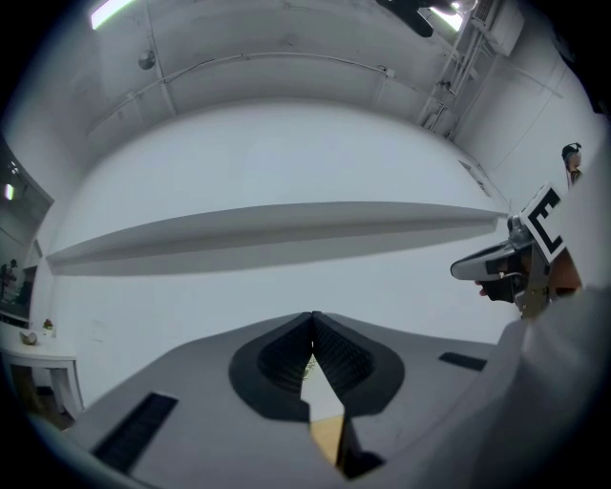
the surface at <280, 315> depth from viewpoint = 45 cm
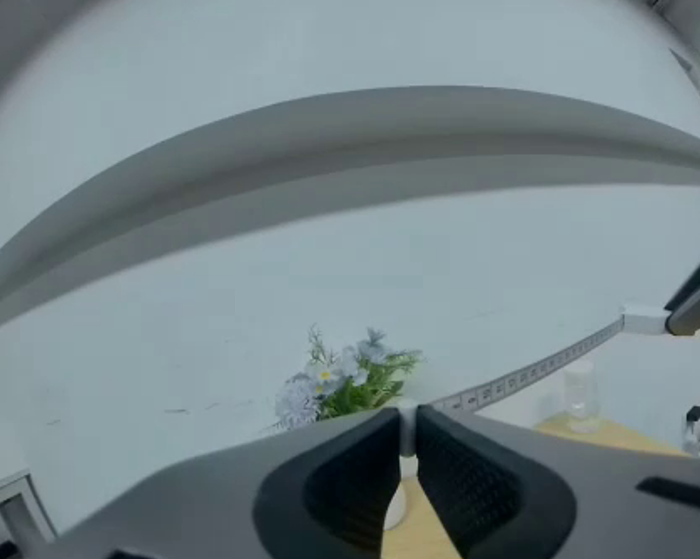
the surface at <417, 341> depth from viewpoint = 48 cm
